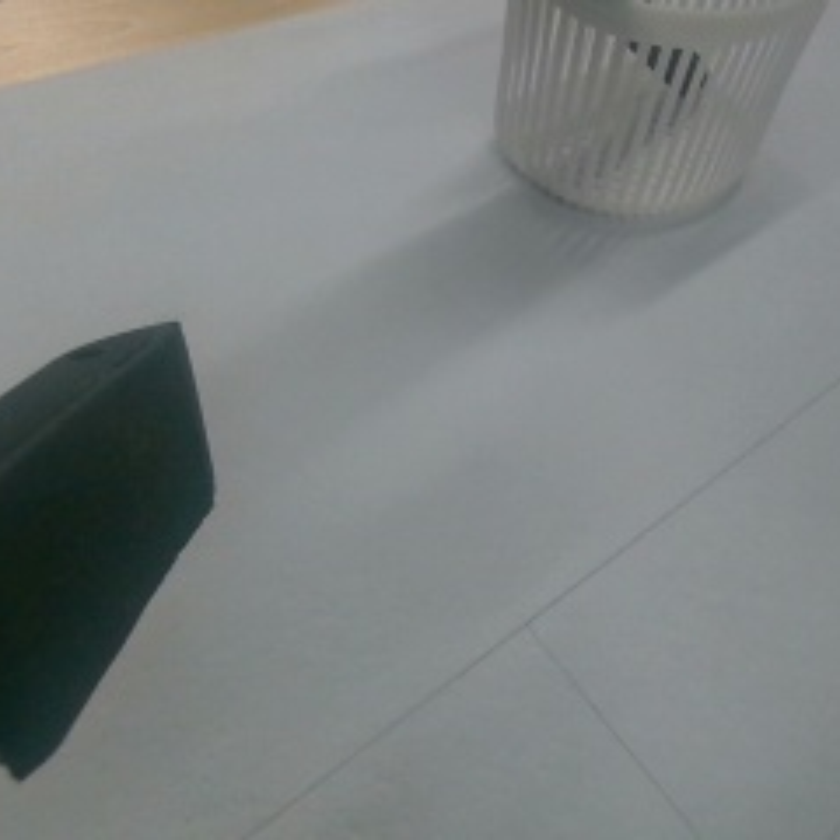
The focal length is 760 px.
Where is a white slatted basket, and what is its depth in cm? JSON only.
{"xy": [642, 78], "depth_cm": 25.8}
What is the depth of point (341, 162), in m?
0.312
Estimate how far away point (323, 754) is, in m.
0.189
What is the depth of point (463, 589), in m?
0.219
